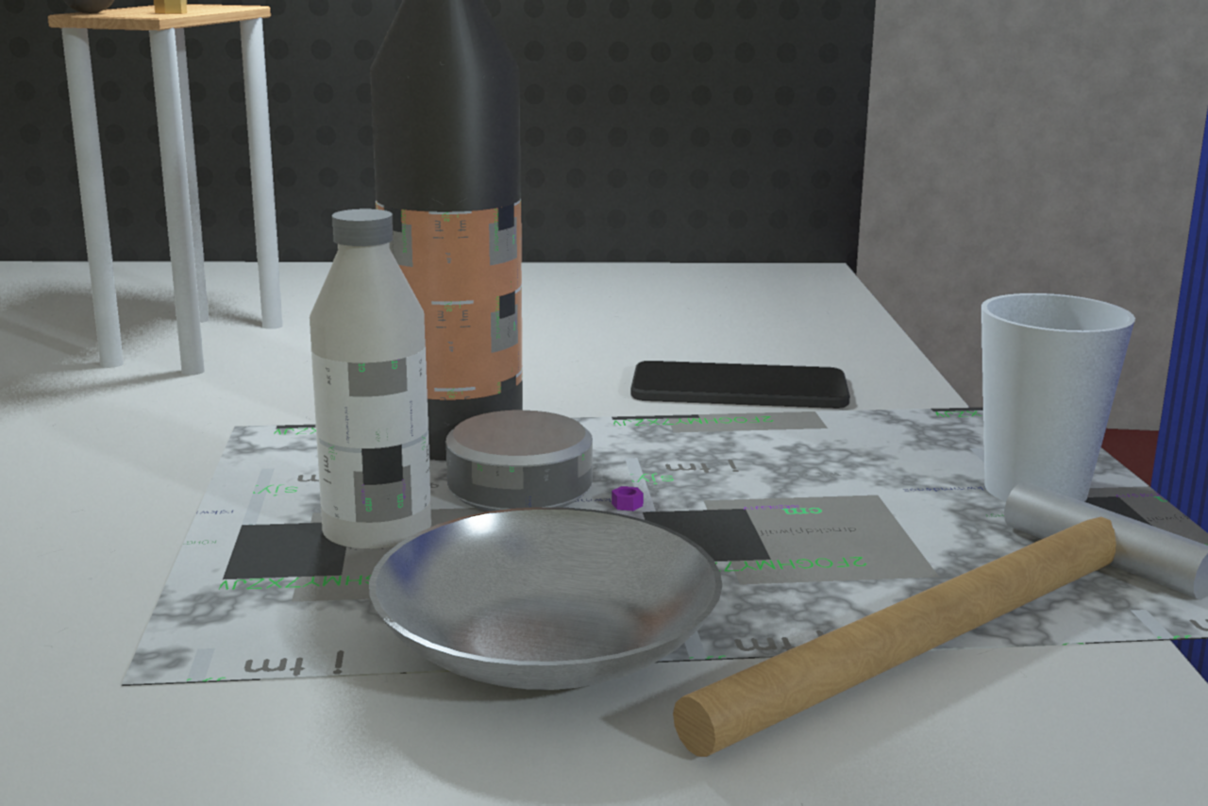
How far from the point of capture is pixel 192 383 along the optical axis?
3.249ft

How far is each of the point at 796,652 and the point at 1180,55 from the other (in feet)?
10.053

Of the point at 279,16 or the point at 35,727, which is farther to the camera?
the point at 279,16

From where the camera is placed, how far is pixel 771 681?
1.828 feet

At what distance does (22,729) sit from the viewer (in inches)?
22.18

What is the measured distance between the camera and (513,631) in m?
0.635

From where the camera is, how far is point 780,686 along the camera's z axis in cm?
55.8

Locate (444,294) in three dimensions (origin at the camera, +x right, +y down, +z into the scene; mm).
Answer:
(-95, -64, 815)

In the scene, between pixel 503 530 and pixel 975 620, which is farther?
pixel 503 530

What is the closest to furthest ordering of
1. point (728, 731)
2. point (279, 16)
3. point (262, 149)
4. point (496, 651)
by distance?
point (728, 731) < point (496, 651) < point (262, 149) < point (279, 16)

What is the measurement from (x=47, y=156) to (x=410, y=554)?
0.846 meters

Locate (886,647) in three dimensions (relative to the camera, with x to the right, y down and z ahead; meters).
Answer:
(0.122, 0.106, 0.595)

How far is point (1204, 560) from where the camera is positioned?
0.672m

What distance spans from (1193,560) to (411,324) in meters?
0.405

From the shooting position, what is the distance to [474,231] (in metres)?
0.807

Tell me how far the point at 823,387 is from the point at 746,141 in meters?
0.432

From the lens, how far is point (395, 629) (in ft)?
1.888

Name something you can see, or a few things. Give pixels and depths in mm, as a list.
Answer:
- hammer (942, 613): 620 mm
- phone (740, 384): 974 mm
